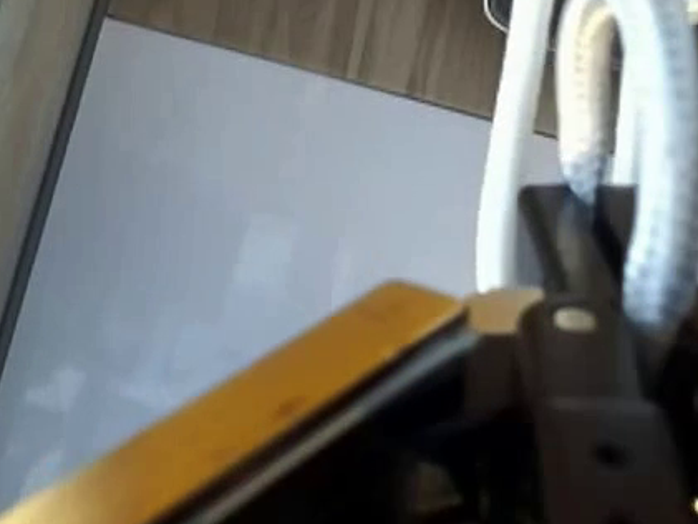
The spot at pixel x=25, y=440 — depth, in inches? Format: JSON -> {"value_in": 51.1}
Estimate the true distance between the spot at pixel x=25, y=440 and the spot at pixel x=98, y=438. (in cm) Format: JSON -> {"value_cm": 7.4}
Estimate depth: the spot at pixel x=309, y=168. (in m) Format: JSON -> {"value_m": 1.436}
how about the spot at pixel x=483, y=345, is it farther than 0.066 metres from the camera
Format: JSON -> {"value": true}
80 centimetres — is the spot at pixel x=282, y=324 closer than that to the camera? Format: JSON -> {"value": false}
